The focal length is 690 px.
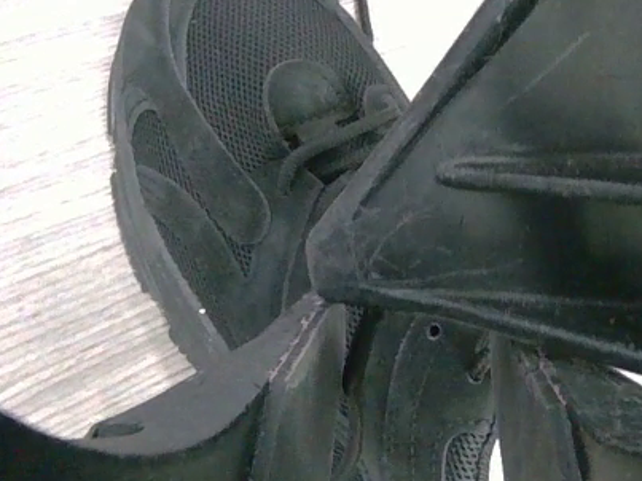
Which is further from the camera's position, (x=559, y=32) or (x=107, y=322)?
(x=107, y=322)

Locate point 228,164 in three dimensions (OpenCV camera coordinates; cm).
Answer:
(-2.6, -2.2, 21.0)

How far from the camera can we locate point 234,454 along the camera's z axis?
71 millimetres

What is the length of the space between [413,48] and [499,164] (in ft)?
0.728

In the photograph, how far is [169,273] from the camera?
0.742 feet

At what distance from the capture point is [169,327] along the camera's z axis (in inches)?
9.81

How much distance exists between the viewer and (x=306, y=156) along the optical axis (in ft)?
0.658

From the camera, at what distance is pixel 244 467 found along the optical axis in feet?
0.236

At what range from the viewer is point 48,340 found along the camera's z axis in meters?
0.245

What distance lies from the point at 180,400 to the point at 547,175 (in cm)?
5.6

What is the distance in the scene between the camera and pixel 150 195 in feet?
0.737

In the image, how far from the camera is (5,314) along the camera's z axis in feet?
0.798

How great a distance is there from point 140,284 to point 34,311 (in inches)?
1.34

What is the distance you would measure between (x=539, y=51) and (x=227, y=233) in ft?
0.444

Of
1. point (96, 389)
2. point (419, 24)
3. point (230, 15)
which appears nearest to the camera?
point (230, 15)

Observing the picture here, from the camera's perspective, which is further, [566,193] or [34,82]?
[34,82]

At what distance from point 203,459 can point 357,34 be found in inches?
7.67

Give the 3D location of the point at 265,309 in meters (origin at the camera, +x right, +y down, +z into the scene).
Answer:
(-0.015, 0.020, 0.204)

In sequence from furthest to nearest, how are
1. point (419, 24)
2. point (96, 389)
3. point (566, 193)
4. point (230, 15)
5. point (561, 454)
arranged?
1. point (419, 24)
2. point (96, 389)
3. point (230, 15)
4. point (566, 193)
5. point (561, 454)

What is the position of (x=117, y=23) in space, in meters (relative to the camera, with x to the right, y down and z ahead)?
(-0.076, -0.083, 0.273)

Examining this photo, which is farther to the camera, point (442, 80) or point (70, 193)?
point (70, 193)

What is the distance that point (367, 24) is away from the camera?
298 millimetres

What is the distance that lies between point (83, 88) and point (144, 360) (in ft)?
0.333
